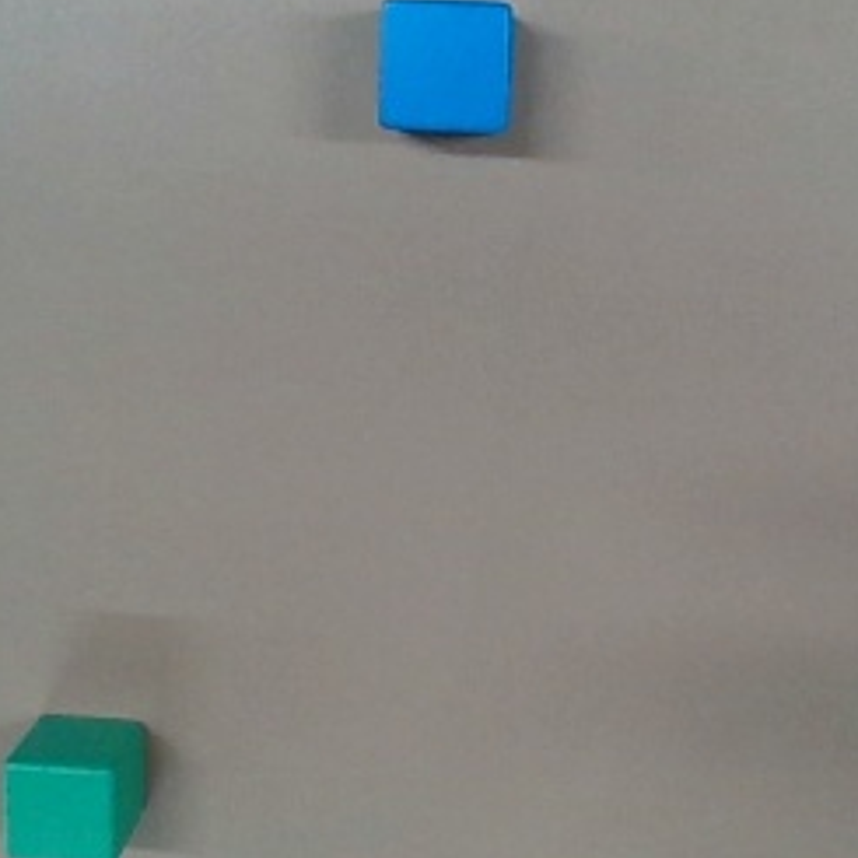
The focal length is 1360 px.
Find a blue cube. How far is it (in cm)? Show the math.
Pixel: (446, 64)
Edge pixels: (376, 68), (516, 68)
Span in the image = 516 - 376 = 140 px
Physical span ≈ 5.4 cm
Depth = focal length × physical span / span in the image = 1360 × 5.4 / 140 = 52.5 cm
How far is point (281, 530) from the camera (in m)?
0.618
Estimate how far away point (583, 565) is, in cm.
61.9
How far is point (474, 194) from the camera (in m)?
0.582
